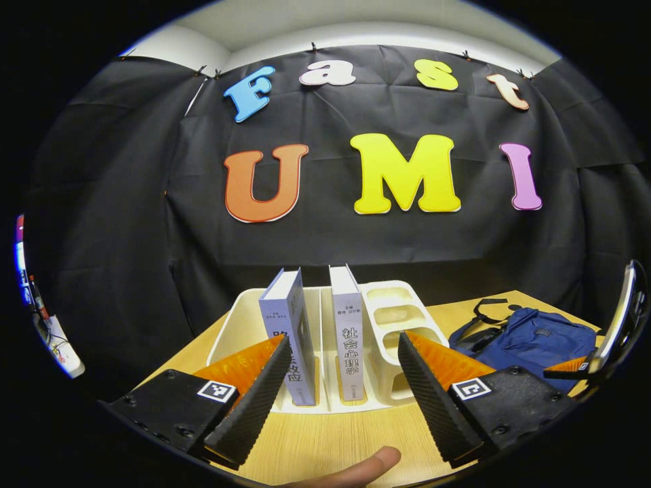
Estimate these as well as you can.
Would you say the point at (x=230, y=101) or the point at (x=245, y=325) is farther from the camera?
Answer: point at (x=230, y=101)
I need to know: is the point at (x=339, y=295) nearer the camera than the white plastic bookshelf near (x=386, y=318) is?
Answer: yes
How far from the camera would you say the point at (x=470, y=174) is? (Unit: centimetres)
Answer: 53.9
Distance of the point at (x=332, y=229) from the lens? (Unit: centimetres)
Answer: 63.3
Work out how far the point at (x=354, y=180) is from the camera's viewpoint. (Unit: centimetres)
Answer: 62.2
